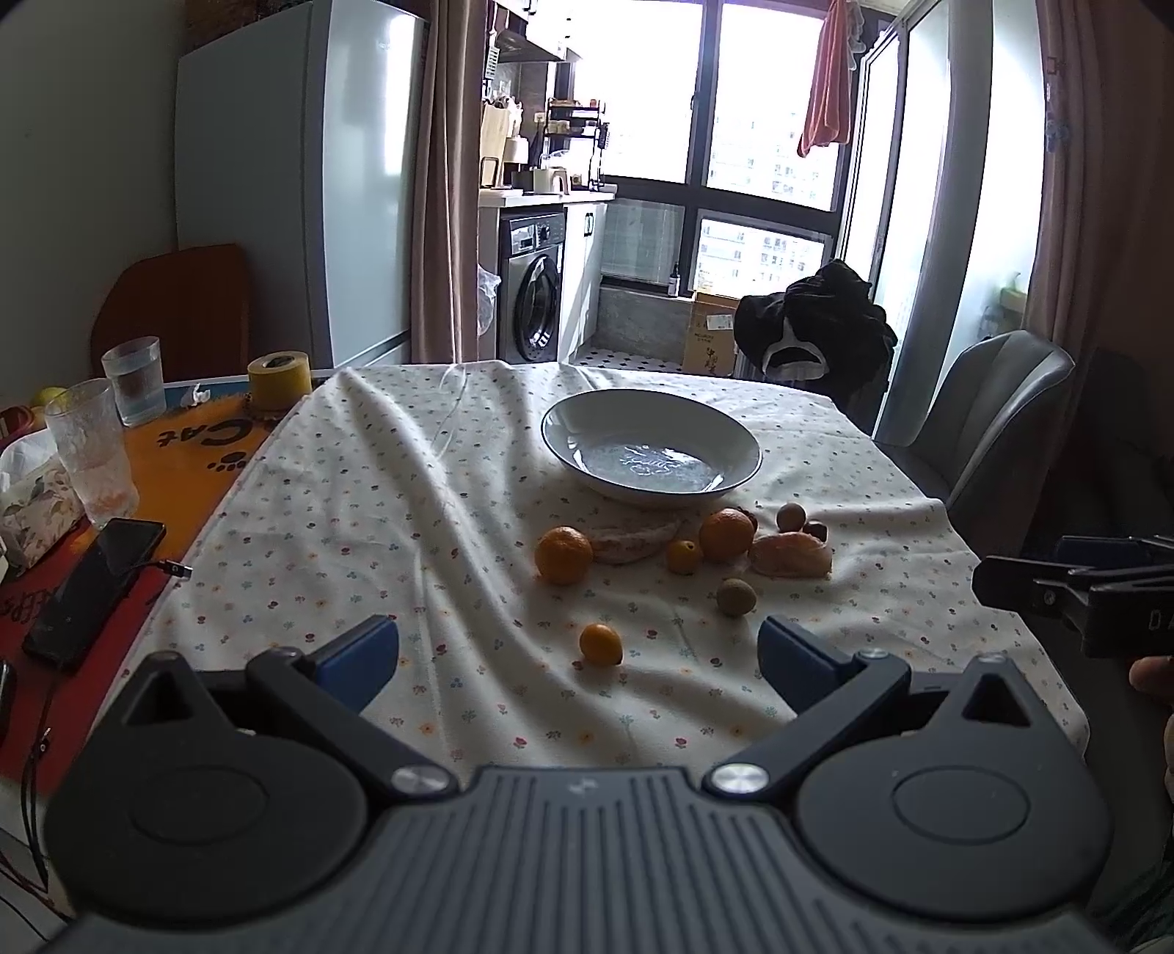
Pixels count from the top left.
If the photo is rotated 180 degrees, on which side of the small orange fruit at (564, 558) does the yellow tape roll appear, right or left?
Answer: right
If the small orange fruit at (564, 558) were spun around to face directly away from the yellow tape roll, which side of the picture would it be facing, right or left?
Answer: right
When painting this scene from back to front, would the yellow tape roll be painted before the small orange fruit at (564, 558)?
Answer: yes
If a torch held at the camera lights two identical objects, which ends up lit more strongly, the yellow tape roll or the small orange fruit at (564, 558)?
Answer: the small orange fruit
